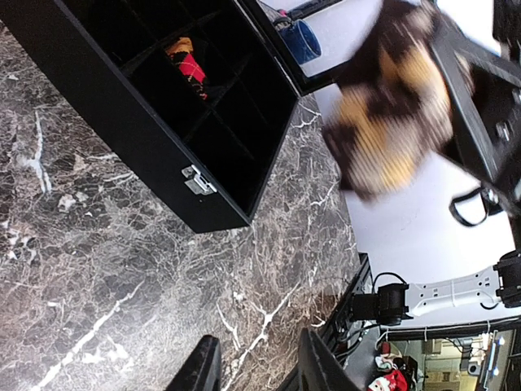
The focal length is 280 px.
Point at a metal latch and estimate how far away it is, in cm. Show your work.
Position in the image: (198, 183)
Opposite edges: (184, 168), (207, 194)
Size in pixels = sqrt((207 - 184)^2 + (194 - 168)^2) = 35 px
True size ≈ 2.8 cm
Distance = focal length * true size / size in pixels = 280 * 2.8 / 35 = 22.4 cm
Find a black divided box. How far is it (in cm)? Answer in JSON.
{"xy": [199, 167], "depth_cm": 21.8}
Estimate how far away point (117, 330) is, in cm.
20.4
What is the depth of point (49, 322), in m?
0.159
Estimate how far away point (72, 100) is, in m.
0.200
